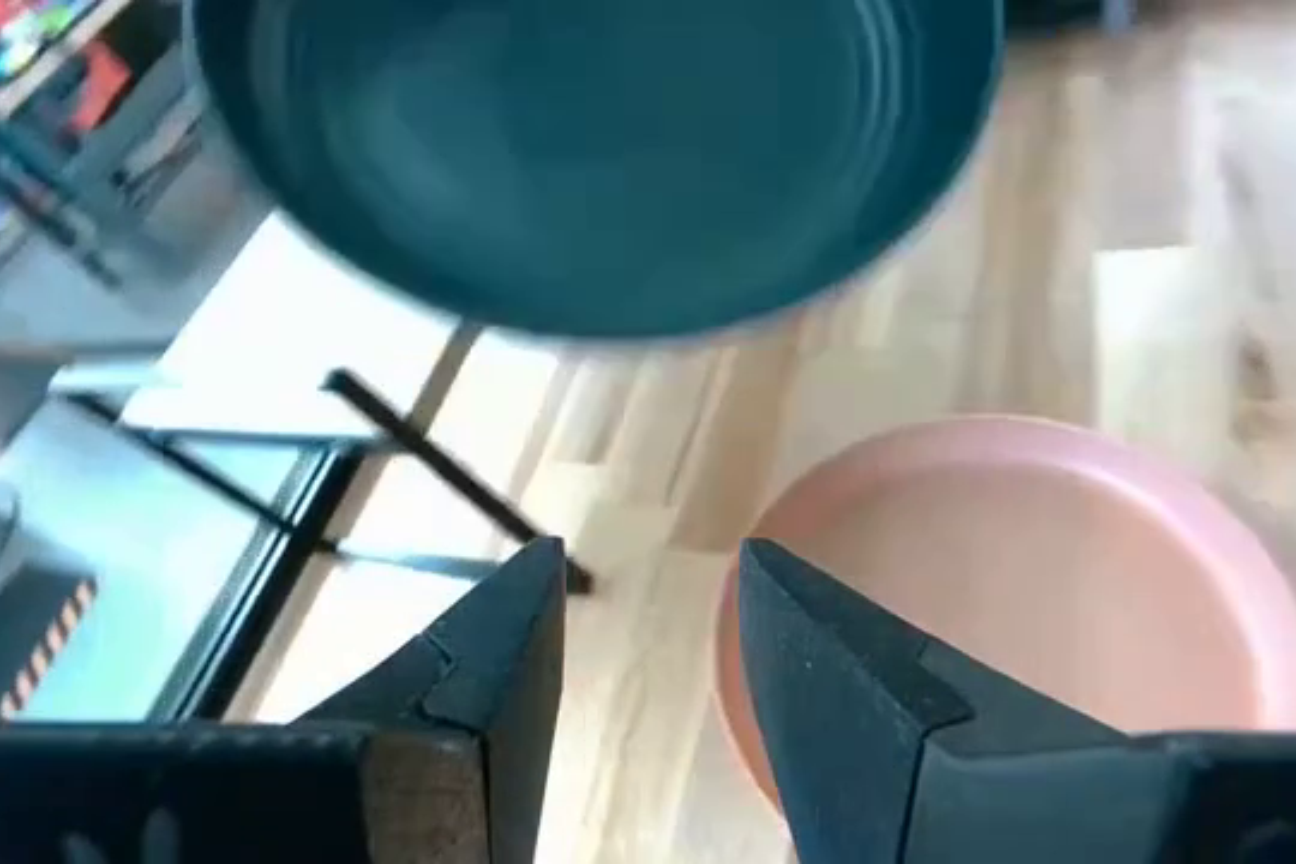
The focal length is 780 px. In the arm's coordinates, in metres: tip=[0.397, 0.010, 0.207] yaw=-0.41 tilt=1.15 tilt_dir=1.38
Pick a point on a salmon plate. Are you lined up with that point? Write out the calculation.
Salmon plate: pixel (1042, 577)
Going straight down, the gripper lands: below the image
Gap right in the image ≈ 0.077 m
Gap up in the image ≈ 0.101 m
Image right, in the arm's axes = (cos(yaw), sin(yaw)) = (cos(-0.41), sin(-0.41)) = (0.917, -0.399)
Image up, in the arm's axes = (-sin(yaw), cos(yaw)) = (0.399, 0.917)
Move = gap right × image right + gap up × image up = 0.077 × (0.917, -0.399) + 0.101 × (0.399, 0.917) = (0.111, 0.062) m
New position = tip + move = (0.397, 0.010) + (0.111, 0.062) = (0.508, 0.072) m
Length of the move = √(0.111² + 0.062²) = 0.127 m
Lined up (within 0.02 m)? 0.127 ≥ 0.02, so no
